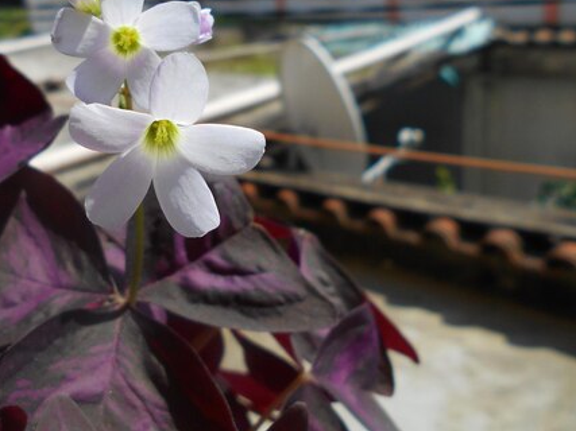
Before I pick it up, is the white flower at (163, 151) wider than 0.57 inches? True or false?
True
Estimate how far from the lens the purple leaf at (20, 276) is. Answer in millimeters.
About 193 millimeters
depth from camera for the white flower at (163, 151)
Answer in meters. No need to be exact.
About 0.16 meters
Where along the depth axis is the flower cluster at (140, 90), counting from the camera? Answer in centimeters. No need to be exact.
About 16 centimeters
